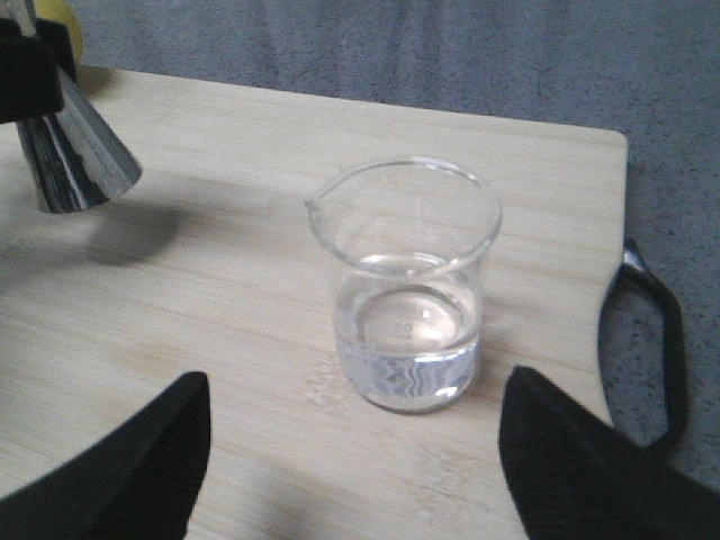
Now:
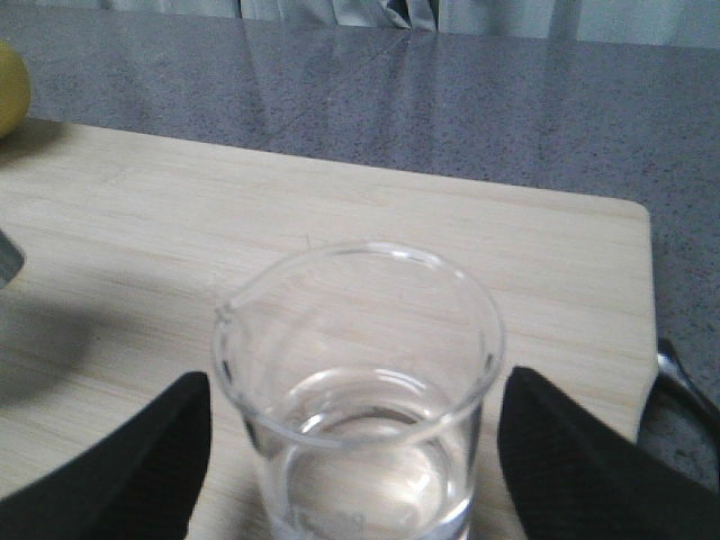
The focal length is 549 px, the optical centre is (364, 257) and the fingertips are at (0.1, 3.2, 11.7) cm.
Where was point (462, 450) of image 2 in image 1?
[472, 307]
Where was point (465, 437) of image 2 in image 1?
[473, 297]
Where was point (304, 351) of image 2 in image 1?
[363, 237]
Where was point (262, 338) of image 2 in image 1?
[335, 228]
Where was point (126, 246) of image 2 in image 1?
[189, 175]
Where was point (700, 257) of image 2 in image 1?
[669, 177]
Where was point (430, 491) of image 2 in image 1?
[448, 331]
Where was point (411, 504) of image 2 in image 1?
[435, 339]
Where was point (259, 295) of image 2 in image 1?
[331, 194]
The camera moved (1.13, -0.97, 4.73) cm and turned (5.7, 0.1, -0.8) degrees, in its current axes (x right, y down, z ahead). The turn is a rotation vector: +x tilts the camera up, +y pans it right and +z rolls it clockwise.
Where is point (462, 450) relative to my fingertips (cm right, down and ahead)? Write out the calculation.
In image 1: (472, 307)
Lens distortion: small
Corrected for the turn = (472, 307) rotated by (-5.7, -0.1, 0.8) degrees = (471, 364)
Disparity in y = 364 - 450 = -86 px
Pixels from centre = 364 - 257 = 107 px
Depth = (focal length · move down - pixels from centre · move ahead) / disparity = (549 · (-0.97) - 107 · 4.73) / (-86) = (-532.53 - 506.11) / (-86) = -1038.64 / (-86) = 12.1 cm
Right of the camera = (x - centre x) · depth / focal length = (462 - 364) · 12.1 / 549 = 2.2 cm
Down from the camera = (y - centre y) · depth / focal length = (450 - 257) · 12.1 / 549 = 4.3 cm
From the fingertips = (right, down, depth) - fingertips = (2.2, 4.3, 12.1) - (0.1, 3.2, 11.7) = (2.1, 1.1, 0.4) cm
Would the fingertips close on that exact spot? maybe
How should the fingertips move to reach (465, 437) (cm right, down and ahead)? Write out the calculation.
In image 1: (473, 297)
Lens distortion: small
Corrected for the turn = (473, 297) rotated by (-5.7, -0.1, 0.8) degrees = (472, 354)
Disparity in y = 354 - 437 = -83 px
Pixels from centre = 354 - 257 = 97 px
Depth = (focal length · move down - pixels from centre · move ahead) / disparity = (549 · (-0.97) - 97 · 4.73) / (-83) = (-532.53 - 458.81) / (-83) = -991.34 / (-83) = 11.9 cm
Right of the camera = (x - centre x) · depth / focal length = (465 - 364) · 11.9 / 549 = 2.2 cm
Down from the camera = (y - centre y) · depth / focal length = (437 - 257) · 11.9 / 549 = 3.9 cm
From the fingertips = (right, down, depth) - fingertips = (2.2, 3.9, 11.9) - (0.1, 3.2, 11.7) = (2.1, 0.7, 0.2) cm
Would the fingertips close on that exact spot? maybe
